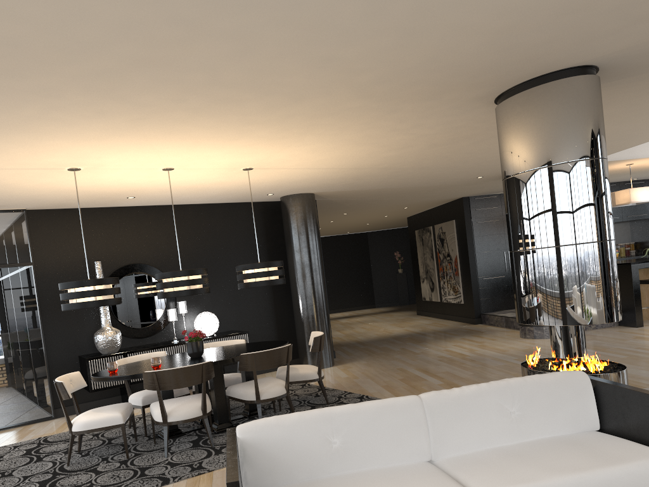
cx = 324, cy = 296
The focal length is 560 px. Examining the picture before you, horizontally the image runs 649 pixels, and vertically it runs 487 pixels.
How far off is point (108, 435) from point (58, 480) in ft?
4.33

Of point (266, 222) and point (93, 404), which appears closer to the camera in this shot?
point (93, 404)

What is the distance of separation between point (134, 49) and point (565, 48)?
104 inches

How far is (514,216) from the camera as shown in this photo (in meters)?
4.44

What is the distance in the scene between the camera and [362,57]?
332 cm

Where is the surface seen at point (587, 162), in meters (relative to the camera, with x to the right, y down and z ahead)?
(1.87, -0.96, 3.99)

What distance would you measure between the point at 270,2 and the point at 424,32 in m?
0.97

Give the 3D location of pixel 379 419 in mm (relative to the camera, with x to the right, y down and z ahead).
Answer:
(280, 618, 2828)

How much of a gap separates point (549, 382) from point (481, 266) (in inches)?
365

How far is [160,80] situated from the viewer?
3.32 metres

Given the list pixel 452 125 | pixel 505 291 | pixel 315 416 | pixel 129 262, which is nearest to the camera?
pixel 315 416

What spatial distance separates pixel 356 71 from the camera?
11.6ft

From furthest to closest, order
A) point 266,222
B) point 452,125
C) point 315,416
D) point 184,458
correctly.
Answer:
point 266,222 > point 452,125 > point 184,458 > point 315,416

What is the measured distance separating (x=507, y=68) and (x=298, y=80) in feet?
4.77

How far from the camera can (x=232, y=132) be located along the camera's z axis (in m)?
4.65

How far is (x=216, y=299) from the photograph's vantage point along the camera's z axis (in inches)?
336

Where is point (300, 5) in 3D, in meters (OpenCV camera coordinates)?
(-0.11, -1.35, 2.59)

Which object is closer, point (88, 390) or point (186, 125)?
point (186, 125)

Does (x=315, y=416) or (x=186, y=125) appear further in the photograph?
(x=186, y=125)

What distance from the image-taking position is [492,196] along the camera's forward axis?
471 inches

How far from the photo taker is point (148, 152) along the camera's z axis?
4.99 m

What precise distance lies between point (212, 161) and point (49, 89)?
2442mm

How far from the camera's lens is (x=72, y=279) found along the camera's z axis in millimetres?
7477
